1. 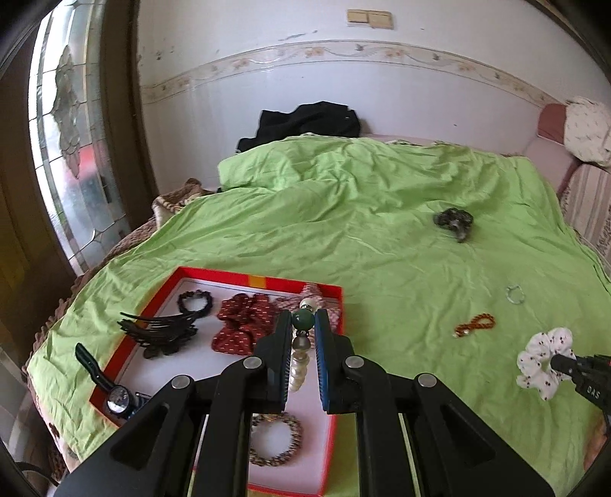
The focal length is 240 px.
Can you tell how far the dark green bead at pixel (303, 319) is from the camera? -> That's 0.11 metres.
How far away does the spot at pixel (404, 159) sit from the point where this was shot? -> Its depth is about 0.55 metres.
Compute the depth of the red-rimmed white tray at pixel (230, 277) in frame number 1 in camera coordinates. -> It's roughly 0.35 metres from the lens.
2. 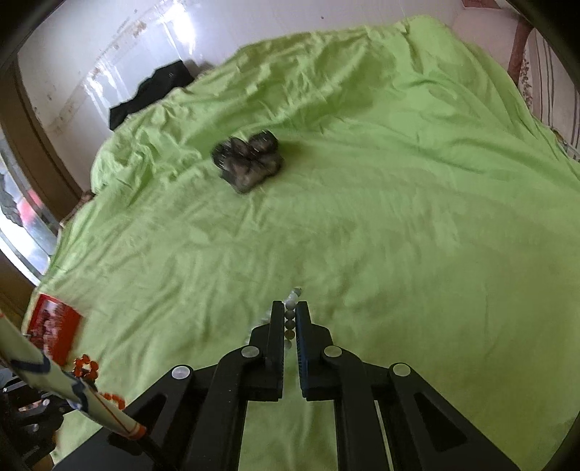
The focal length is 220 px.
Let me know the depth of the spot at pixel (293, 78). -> Depth: 0.28 metres.
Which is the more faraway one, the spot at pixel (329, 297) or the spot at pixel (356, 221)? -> The spot at pixel (356, 221), I'd say.
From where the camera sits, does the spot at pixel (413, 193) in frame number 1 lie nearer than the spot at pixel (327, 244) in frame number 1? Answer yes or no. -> no
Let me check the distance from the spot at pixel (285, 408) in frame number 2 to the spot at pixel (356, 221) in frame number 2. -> 0.16 metres or so.
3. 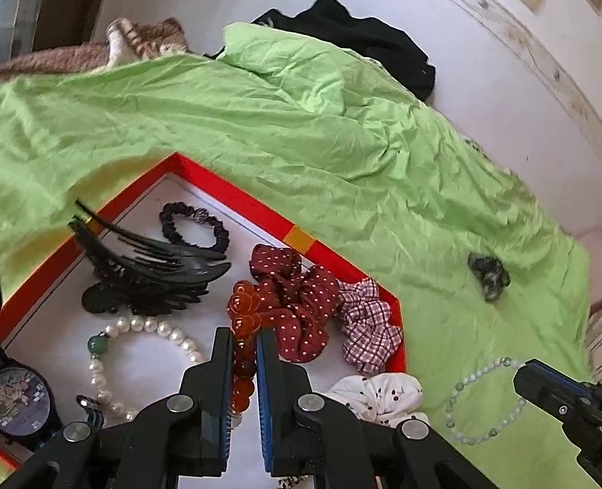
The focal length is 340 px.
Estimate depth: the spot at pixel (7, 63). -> I'd estimate 0.29 metres.
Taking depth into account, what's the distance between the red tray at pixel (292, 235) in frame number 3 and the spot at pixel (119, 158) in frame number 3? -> Somewhere around 0.17 metres.
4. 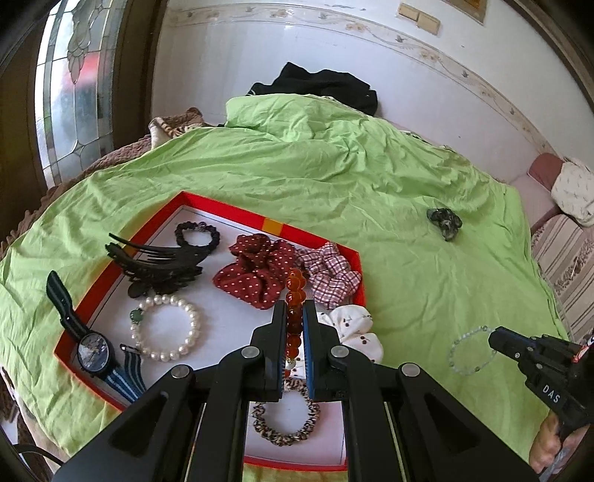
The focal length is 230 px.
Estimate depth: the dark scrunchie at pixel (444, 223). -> 0.48 metres or so.
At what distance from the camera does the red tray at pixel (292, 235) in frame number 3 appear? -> 0.31 metres.
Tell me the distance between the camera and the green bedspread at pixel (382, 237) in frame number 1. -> I'd estimate 0.47 metres.
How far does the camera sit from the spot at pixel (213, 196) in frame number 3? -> I'd estimate 0.30 metres.
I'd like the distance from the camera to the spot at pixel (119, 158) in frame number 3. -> Maybe 0.26 metres.
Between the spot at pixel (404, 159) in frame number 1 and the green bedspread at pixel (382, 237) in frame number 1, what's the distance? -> Roughly 0.26 metres in a straight line.
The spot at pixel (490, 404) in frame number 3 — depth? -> Looks like 0.36 metres.
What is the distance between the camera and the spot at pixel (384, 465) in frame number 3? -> It's about 0.07 metres away.
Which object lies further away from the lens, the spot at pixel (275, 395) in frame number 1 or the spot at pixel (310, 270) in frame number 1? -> That's the spot at pixel (310, 270) in frame number 1.
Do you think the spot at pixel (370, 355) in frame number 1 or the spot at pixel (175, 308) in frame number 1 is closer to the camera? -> The closer one is the spot at pixel (370, 355) in frame number 1.
